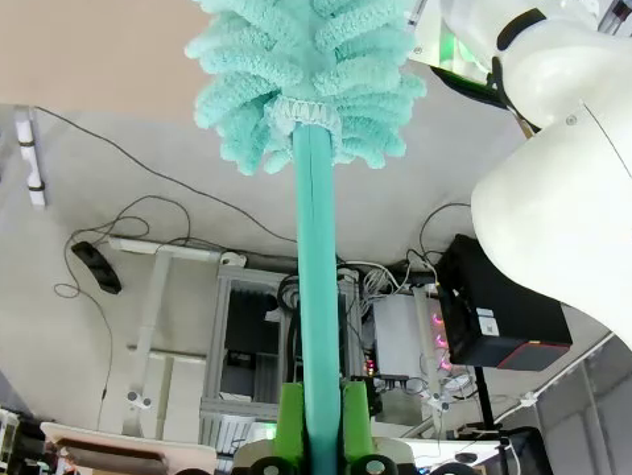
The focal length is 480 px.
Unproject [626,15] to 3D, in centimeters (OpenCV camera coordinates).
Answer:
(43.2, -32.1, 52.1)

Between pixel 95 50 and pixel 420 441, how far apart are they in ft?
5.198

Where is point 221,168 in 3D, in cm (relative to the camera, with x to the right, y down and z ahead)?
(-34.3, -25.4, 170.5)

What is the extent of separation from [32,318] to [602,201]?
9.649ft

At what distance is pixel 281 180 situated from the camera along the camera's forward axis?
5.743 ft

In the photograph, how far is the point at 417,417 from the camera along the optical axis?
6.452 feet

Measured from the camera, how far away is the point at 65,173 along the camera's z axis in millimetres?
1701

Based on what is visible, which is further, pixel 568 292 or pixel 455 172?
pixel 455 172

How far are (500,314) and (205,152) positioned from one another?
1234 mm

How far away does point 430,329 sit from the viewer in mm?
2059

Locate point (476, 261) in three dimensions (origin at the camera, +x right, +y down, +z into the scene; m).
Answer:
(0.639, 0.091, 1.829)

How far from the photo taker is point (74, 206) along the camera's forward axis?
1.832 meters

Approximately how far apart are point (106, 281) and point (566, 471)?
3201 mm

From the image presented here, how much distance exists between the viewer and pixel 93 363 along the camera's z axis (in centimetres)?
288.8

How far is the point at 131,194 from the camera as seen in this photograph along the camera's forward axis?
179.4cm

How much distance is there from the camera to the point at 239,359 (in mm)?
2263

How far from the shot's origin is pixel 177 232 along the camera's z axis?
196.6cm

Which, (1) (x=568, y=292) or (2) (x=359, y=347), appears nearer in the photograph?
(1) (x=568, y=292)

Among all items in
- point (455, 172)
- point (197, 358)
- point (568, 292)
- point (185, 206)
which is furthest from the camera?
point (197, 358)

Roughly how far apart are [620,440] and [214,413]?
2.545 meters

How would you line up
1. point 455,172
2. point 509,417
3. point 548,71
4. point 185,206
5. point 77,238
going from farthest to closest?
point 509,417
point 77,238
point 185,206
point 455,172
point 548,71

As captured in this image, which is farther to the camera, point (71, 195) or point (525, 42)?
point (71, 195)

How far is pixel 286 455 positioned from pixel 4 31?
1.713ft
